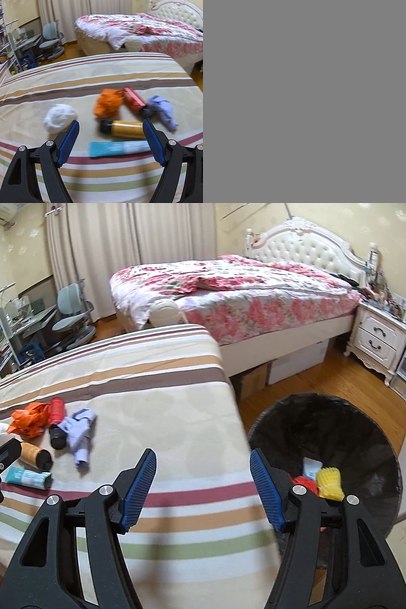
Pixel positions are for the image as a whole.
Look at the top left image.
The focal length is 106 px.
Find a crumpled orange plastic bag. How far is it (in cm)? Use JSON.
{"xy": [107, 104], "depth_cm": 14.9}
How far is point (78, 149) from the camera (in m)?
0.137
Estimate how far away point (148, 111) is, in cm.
15.9
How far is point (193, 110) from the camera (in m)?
0.170
